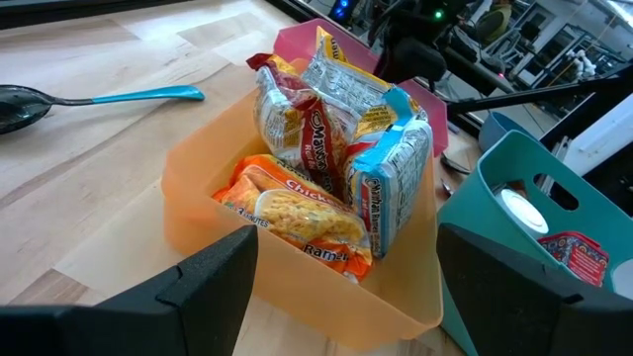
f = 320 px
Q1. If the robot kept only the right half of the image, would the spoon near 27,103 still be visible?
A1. no

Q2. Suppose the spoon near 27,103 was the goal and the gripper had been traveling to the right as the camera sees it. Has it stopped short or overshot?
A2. overshot

